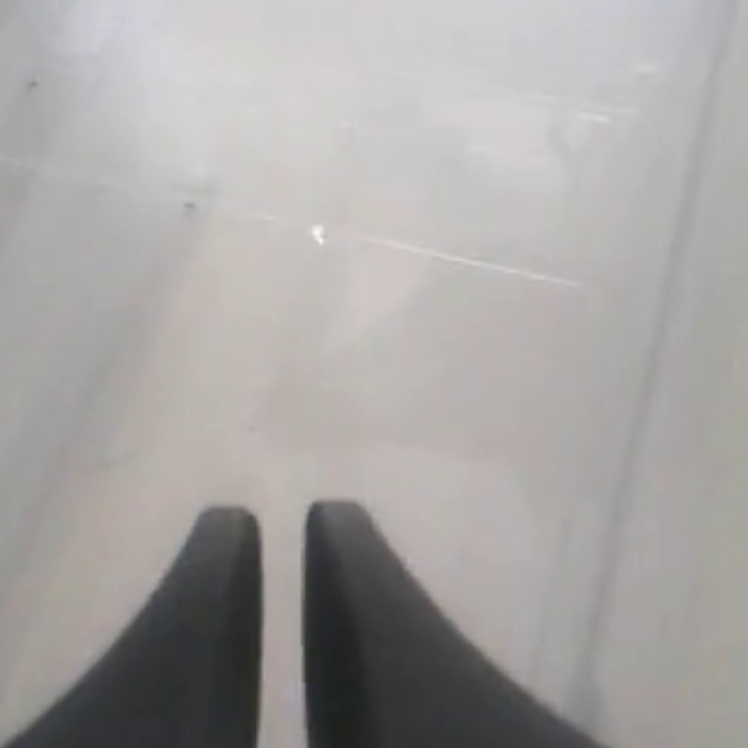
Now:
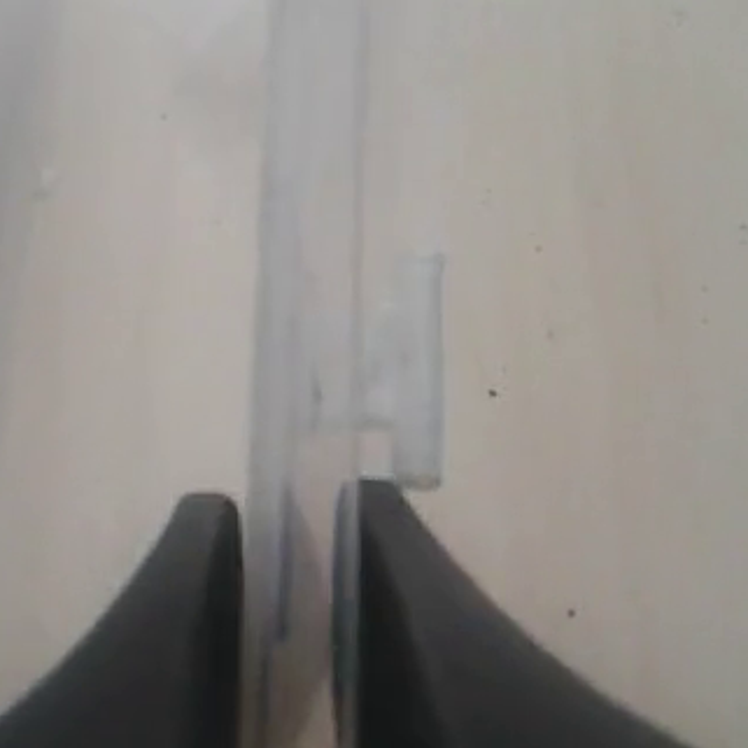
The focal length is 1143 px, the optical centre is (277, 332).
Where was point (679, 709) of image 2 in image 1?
out of view
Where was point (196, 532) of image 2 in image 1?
on the gripper
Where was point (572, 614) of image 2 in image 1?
out of view
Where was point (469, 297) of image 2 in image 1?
hidden
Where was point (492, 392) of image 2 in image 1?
out of view
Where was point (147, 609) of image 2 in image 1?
on the gripper
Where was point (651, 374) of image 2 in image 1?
out of view
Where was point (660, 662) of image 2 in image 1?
out of view
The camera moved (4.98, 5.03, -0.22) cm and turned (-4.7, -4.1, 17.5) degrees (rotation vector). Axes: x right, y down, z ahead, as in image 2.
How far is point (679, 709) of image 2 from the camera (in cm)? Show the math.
In image 1: out of view, so can't triangulate
Depth by eye ≈ 20.9 cm
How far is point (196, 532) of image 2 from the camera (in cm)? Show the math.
In image 1: it moves with the camera, so can't triangulate
Depth by eye ≈ 11.1 cm
